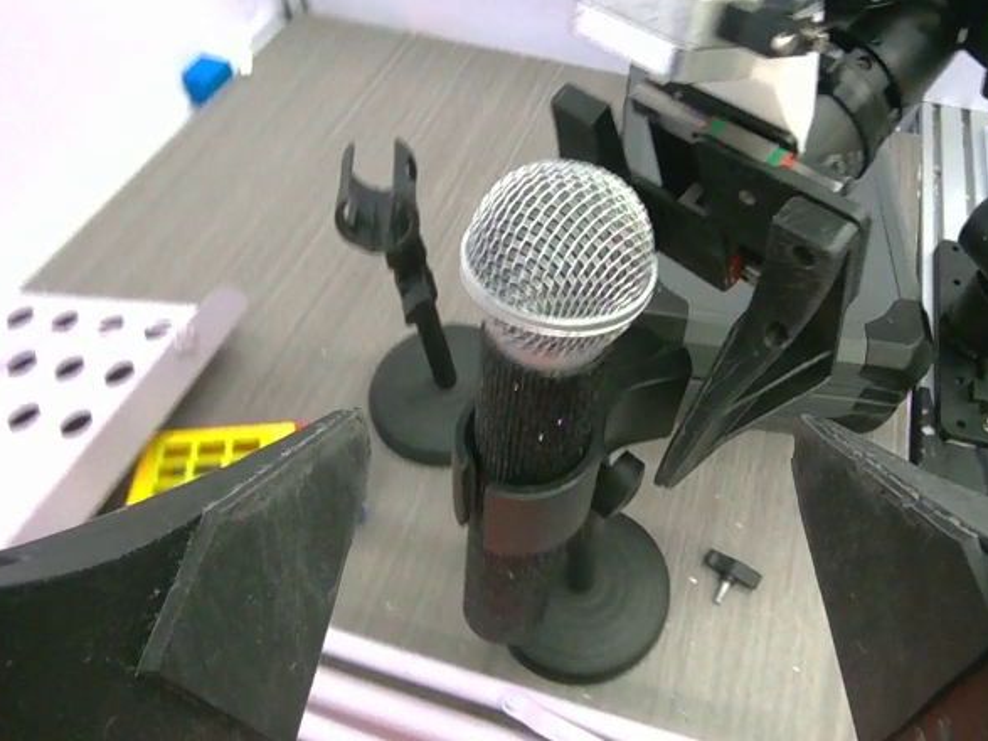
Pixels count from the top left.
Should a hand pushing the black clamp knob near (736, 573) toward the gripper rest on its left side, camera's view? No
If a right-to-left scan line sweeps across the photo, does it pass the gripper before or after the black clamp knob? After
